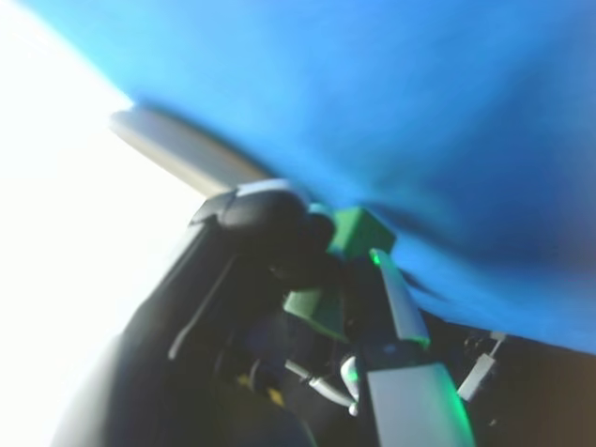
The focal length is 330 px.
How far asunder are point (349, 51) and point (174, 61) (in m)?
0.077

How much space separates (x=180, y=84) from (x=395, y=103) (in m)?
0.100

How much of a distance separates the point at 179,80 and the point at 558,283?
0.168 m

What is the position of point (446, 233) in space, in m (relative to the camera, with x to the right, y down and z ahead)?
(0.063, 0.004, 0.136)

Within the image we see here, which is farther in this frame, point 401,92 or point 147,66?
point 147,66

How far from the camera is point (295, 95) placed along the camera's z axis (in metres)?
0.095

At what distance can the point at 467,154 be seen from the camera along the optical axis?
0.250 ft

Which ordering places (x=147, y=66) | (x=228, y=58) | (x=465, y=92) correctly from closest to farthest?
1. (x=465, y=92)
2. (x=228, y=58)
3. (x=147, y=66)

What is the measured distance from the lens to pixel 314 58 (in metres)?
0.074

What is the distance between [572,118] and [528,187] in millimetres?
27

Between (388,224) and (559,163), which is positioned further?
(388,224)

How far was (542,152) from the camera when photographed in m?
0.062

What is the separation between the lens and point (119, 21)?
0.110 meters

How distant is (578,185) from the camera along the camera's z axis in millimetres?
65

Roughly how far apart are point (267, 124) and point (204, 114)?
46 millimetres

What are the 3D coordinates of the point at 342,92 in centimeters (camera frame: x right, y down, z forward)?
(1.1, -3.2, 8.1)

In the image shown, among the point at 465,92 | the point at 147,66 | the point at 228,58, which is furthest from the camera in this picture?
the point at 147,66

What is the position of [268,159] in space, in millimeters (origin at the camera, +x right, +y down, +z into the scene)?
(-15, -34, 178)

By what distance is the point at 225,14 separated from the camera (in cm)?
7.4

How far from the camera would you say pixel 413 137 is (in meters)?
0.083

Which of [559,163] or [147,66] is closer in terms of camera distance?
[559,163]

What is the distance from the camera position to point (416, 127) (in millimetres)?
78
